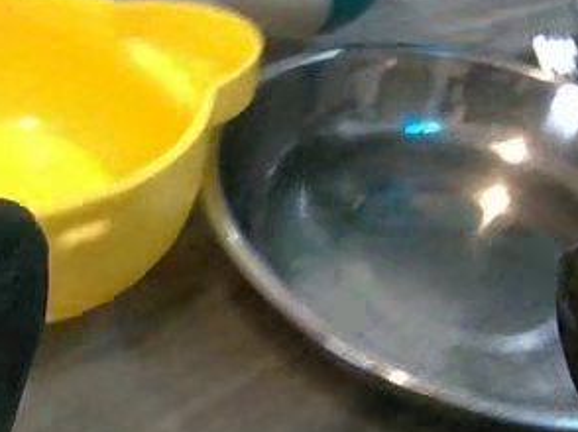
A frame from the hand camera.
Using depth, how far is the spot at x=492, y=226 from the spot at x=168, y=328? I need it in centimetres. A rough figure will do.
11 cm
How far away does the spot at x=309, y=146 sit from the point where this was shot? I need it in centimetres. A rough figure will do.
25 cm
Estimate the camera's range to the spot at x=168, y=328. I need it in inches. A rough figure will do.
8 in
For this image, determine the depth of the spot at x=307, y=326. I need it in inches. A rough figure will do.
7 in
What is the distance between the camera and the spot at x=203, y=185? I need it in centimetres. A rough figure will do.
20 cm
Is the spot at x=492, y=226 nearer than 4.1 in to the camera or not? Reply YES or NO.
NO
